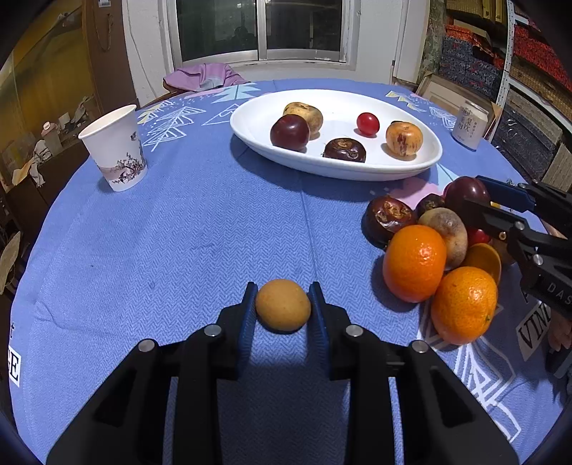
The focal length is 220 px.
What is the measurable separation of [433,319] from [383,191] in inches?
5.00

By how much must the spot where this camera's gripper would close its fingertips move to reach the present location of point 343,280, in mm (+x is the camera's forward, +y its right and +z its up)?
(2, 38, 7)

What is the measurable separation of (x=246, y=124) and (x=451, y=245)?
0.241 m

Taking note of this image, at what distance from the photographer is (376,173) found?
15.3 centimetres

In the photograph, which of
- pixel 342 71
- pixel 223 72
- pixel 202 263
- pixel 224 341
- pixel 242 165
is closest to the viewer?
pixel 224 341

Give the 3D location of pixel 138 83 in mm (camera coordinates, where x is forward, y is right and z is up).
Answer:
(863, -863, 915)

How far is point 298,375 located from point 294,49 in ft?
5.093

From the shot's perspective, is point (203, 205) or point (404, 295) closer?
point (404, 295)

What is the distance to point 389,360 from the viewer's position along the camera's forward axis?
0.063 metres

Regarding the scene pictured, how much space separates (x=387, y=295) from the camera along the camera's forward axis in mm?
125

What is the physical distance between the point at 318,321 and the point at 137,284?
122 mm

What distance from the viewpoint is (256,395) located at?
0.089 meters

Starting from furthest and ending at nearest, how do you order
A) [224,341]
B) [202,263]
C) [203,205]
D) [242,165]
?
[242,165] > [203,205] > [202,263] > [224,341]

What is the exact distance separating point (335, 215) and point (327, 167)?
3.8cm

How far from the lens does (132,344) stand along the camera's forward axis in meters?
0.099

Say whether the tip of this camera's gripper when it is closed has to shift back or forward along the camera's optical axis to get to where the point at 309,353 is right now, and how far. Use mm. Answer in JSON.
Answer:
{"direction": "back", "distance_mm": 26}

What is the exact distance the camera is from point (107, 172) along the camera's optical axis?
175 millimetres

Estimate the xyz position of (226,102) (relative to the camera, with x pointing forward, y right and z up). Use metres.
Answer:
(0.363, -0.111, 0.261)

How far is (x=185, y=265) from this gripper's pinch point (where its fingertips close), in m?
0.068

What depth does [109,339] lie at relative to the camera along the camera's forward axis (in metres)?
0.098

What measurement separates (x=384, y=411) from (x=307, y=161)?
0.508ft

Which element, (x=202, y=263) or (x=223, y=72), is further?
(x=223, y=72)

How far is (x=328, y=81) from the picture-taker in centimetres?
46.1

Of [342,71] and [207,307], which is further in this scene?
[342,71]

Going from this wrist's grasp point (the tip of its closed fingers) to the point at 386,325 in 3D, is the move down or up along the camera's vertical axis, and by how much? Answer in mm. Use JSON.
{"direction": "down", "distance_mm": 18}

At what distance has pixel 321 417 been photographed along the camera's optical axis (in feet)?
0.265

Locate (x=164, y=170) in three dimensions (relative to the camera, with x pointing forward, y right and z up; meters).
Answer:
(0.218, -0.136, 0.075)
